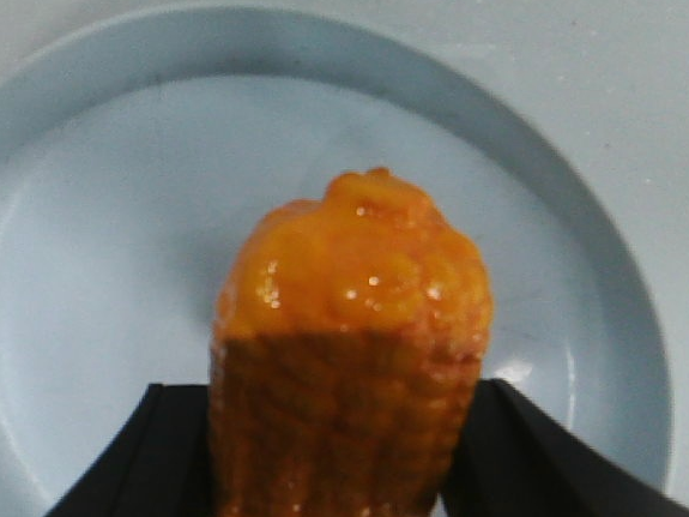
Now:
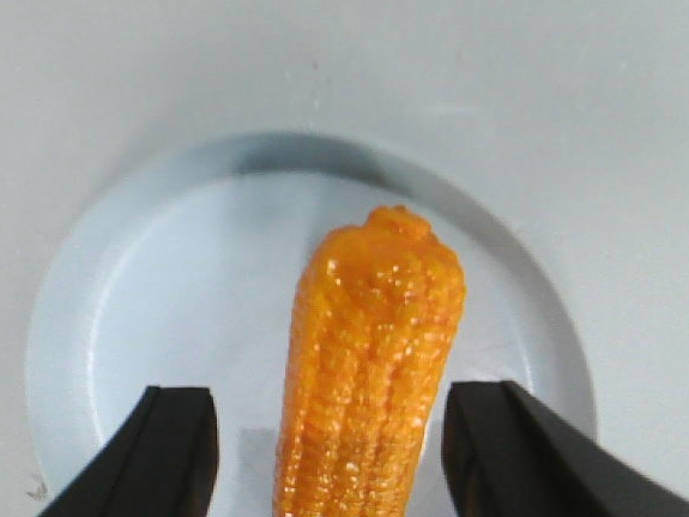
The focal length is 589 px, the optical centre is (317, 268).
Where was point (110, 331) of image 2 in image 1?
[5, 313]
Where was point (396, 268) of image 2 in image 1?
moved
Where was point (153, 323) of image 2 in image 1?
[59, 298]
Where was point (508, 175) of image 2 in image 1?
[531, 53]
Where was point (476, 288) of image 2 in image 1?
[489, 224]
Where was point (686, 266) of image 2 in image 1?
out of view
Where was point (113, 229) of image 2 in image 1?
out of view
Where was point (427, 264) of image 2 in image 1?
moved
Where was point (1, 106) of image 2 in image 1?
out of view
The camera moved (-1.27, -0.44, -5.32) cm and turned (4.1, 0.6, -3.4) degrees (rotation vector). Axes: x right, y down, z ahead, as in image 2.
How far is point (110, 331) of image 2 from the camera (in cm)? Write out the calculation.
Same point in image 1: (5, 313)
Lens distortion: small
With the camera's turn undone = (5, 313) rotated by (-4.1, -0.6, 3.4) degrees = (-9, 337)
Parallax in x = -9 - 110 = -119 px
Pixels from centre = -9 - 317 = -326 px
Depth = (focal length * move right - pixels from centre * move ahead) / parallax = (589 * (-1.27) - (-326) * (-5.32)) / (-119) = (-748.03 - 1734.32) / (-119) = -2482.35 / (-119) = 20.9 cm
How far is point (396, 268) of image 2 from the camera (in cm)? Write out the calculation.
Same point in image 1: it moved, so can't triangulate
Depth: about 13.5 cm
